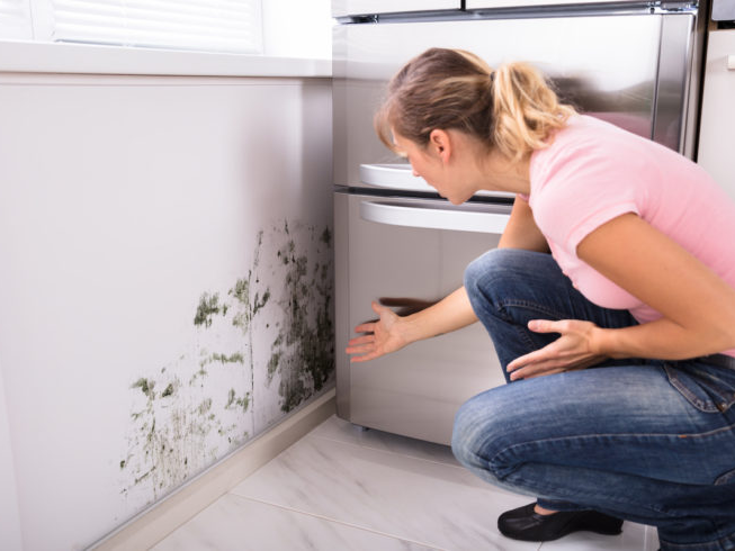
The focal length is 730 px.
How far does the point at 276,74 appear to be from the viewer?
1413mm

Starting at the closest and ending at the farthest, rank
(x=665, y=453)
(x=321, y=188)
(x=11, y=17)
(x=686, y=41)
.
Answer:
(x=665, y=453)
(x=686, y=41)
(x=11, y=17)
(x=321, y=188)

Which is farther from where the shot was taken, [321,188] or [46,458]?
[321,188]

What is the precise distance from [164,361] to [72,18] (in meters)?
0.78

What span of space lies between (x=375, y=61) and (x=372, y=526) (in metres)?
0.86

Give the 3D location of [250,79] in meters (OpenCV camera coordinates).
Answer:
(-0.22, -0.37, 1.38)

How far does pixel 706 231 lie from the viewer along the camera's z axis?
0.87m

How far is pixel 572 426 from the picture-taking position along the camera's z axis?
0.93 m

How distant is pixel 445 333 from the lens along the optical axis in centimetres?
141

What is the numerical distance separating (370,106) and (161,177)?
1.46 feet

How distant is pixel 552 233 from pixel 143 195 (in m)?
0.65

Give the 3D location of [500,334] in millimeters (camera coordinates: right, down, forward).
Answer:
(211, 94, 1158)

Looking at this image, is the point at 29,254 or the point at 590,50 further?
the point at 590,50

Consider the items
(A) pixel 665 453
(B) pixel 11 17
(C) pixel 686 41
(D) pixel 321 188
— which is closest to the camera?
(A) pixel 665 453

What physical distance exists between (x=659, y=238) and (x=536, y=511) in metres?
0.66

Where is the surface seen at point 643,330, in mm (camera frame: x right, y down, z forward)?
(344, 68, 908)

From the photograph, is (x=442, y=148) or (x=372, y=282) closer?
(x=442, y=148)

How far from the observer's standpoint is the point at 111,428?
1144 mm

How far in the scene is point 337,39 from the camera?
1.43m

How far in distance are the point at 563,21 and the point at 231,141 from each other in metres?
0.62

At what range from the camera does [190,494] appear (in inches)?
52.7

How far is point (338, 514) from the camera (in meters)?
1.35

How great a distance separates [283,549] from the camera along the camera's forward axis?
1.25 m
